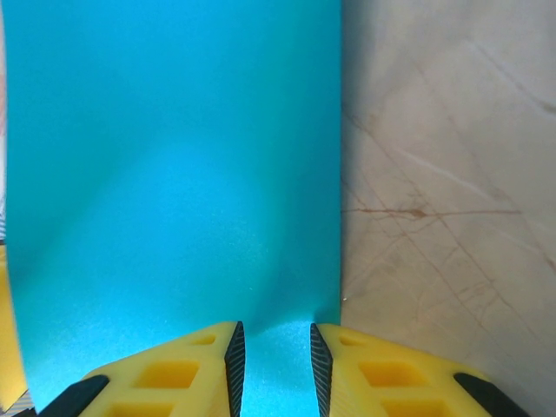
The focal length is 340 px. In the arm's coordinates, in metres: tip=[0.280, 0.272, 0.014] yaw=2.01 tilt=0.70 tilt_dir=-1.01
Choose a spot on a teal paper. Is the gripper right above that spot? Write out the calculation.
Teal paper: at (175, 123)
Going straight down, the gripper lands at: (279, 338)
Offset right in the image ≈ -0.025 m
Offset up in the image ≈ 0.056 m
Image right, in the arm's axes = (cos(yaw), sin(yaw)) = (cos(2.01), sin(2.01)) = (-0.425, 0.905)
Image up, in the arm's axes = (-sin(yaw), cos(yaw)) = (-0.905, -0.425)
Move = offset right × image right + offset up × image up = -0.025 × (-0.425, 0.905) + 0.056 × (-0.905, -0.425) = (-0.040, -0.046) m
Target = tip + move = (0.280, 0.272) + (-0.040, -0.046) = (0.240, 0.226) m
Length of the move = √((-0.040)² + (-0.046)²) = 0.061 m
Lined up (within 0.02 m)? 0.061 ≥ 0.02, so no
